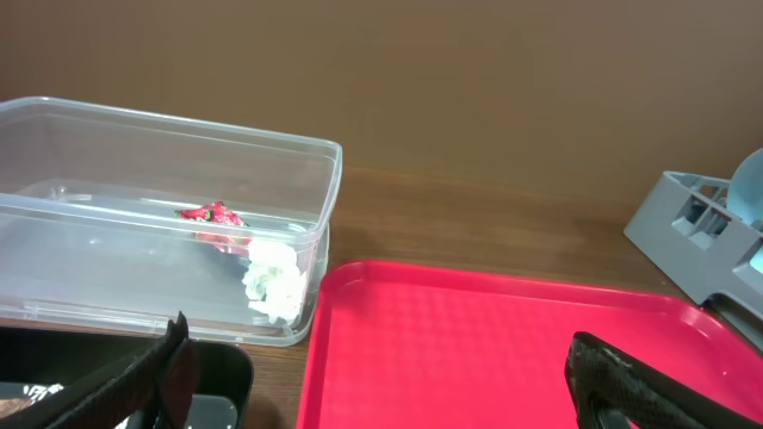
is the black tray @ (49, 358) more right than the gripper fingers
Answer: No.
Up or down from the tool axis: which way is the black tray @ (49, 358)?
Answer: Down.
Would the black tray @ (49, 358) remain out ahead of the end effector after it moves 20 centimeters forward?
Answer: No.
